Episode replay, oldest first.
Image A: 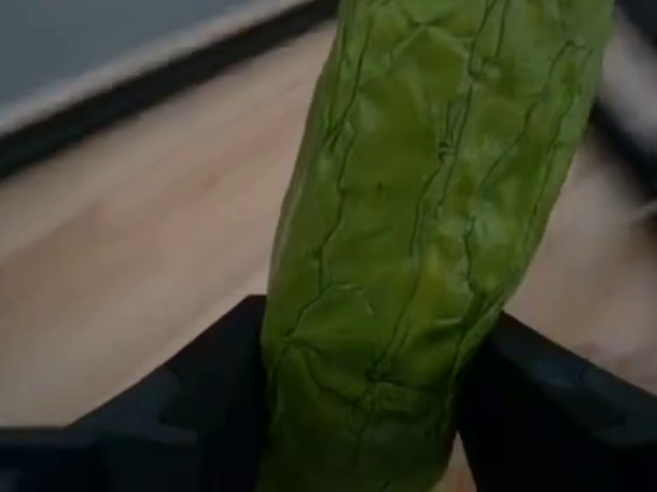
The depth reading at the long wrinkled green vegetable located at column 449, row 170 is 77 mm.
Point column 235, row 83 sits 404 mm from the camera.
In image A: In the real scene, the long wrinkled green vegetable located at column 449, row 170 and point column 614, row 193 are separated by 526 mm, point to point.
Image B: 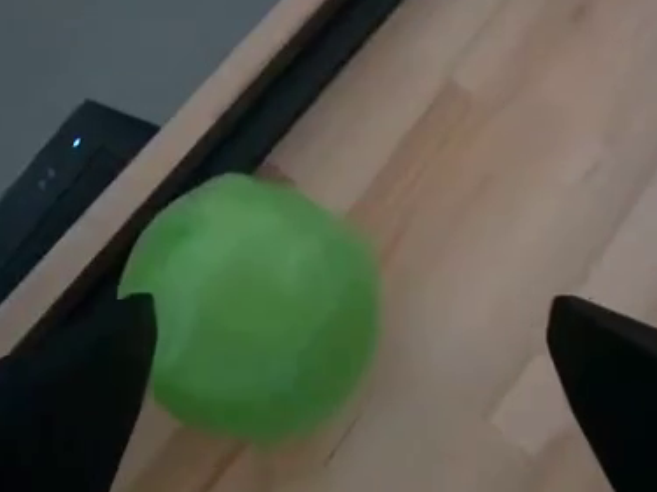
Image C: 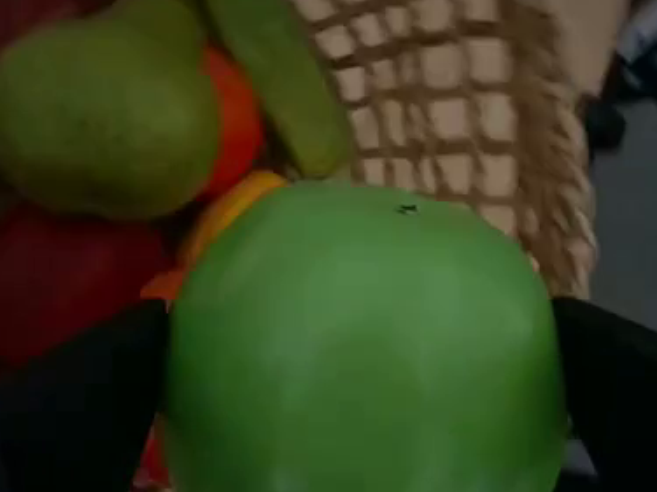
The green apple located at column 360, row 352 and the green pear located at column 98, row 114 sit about 142 mm from each other.
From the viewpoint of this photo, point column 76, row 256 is 223 mm away.
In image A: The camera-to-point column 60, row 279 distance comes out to 305 mm.
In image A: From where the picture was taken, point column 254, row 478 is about 87 mm away.
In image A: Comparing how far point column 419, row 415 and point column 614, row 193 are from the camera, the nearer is point column 419, row 415.
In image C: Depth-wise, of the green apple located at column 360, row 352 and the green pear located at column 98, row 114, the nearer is the green apple.
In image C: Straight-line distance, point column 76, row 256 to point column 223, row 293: 156 mm.
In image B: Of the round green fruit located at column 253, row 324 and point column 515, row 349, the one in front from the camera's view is the round green fruit located at column 253, row 324.
